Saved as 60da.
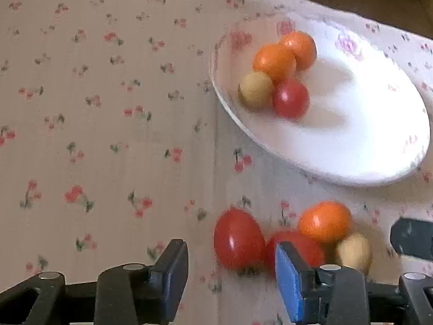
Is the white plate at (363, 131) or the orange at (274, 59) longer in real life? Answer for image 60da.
white plate

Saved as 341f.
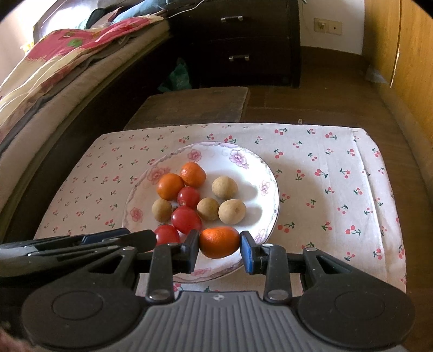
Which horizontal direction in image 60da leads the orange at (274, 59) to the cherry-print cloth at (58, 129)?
left

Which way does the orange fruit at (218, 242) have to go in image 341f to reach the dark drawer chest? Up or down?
up

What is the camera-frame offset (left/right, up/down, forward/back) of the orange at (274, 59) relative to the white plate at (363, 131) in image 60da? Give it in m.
left: 0.076; up: 0.054; back: 0.018

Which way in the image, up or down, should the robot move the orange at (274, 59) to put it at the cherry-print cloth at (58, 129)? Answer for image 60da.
down

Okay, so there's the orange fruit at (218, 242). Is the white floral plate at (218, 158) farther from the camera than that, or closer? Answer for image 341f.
farther

